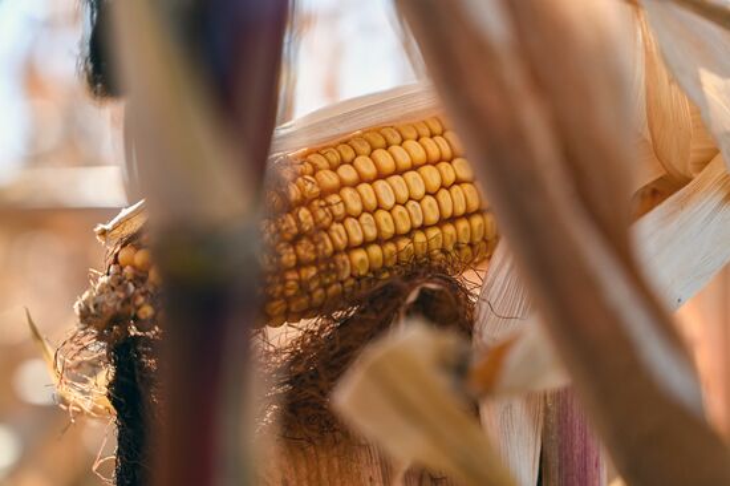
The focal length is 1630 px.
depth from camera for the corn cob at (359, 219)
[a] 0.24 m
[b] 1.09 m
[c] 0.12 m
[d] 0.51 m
d
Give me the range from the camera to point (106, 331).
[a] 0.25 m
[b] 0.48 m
b
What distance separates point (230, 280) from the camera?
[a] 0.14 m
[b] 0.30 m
b
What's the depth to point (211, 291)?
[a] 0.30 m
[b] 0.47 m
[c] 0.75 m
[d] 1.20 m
a
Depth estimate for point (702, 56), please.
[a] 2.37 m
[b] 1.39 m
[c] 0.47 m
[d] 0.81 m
c
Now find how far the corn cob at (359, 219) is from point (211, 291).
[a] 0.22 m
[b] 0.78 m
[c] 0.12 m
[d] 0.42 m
a
